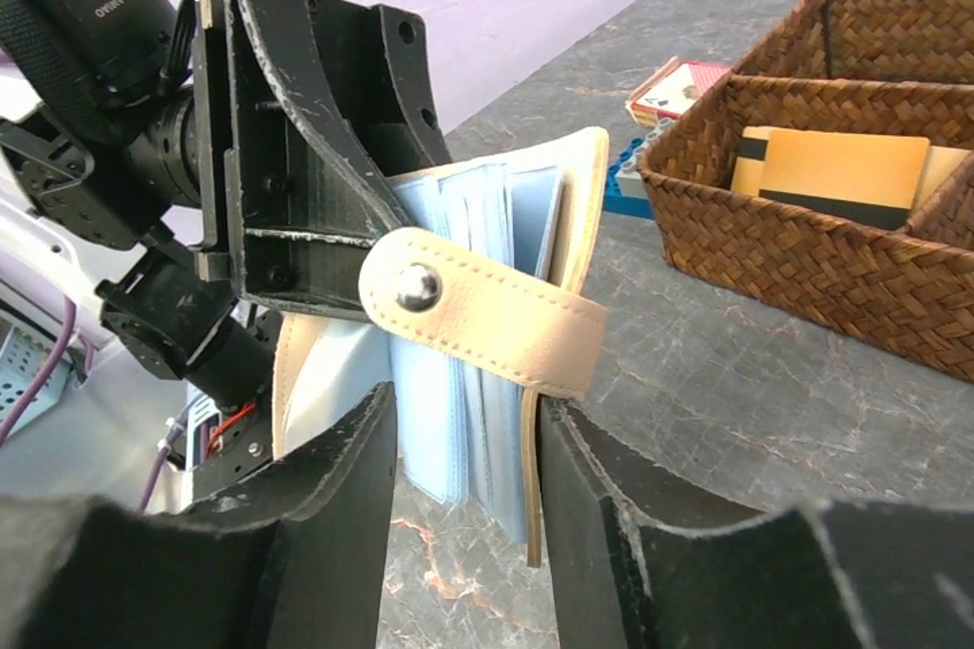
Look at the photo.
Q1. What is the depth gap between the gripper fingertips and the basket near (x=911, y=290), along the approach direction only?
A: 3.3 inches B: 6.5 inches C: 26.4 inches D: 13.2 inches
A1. A

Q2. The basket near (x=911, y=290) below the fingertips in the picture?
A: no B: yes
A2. A

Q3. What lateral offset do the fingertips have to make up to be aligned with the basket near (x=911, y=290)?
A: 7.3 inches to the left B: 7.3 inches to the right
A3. B

